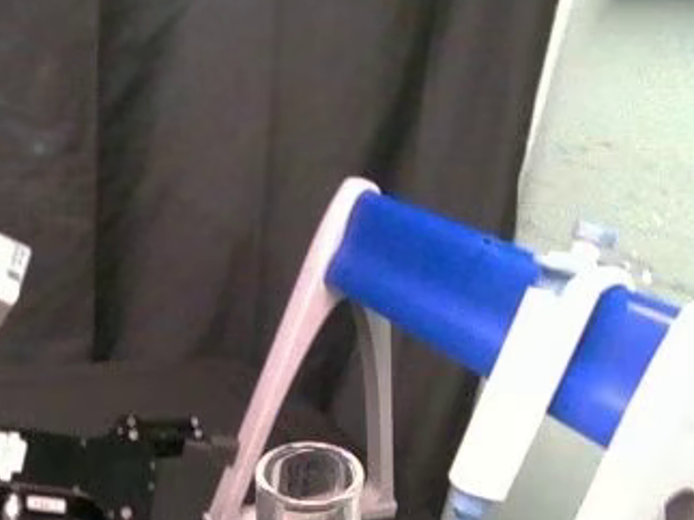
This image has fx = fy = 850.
Q1. What's the depth of the surface at [273, 97] in this frame, in millimeters? Roughly is fine.
A1. The camera is 913 mm from the surface at [273, 97].

Q2. Could you estimate how far the surface at [246, 306] is from the camera, in millimeters? Roughly is fine.
A2. Somewhere near 977 mm.

Q3. In three-dimensional space, how far apart are the surface at [626, 24] and the surface at [246, 306], in millimeters? Roughly is fine.
A3. Approximately 500 mm.

Q4. I need the depth offset of the surface at [626, 24] relative to the surface at [3, 198], please. Use millimeters. Roughly is fine.
A4. by 127 mm

Q5. What's the depth of the surface at [7, 211] in this frame, in millimeters? Roughly is fine.
A5. It's about 820 mm away.

Q6. What's the camera depth reading for the surface at [76, 181], in millimeters? Roughly is fine.
A6. Approximately 841 mm.

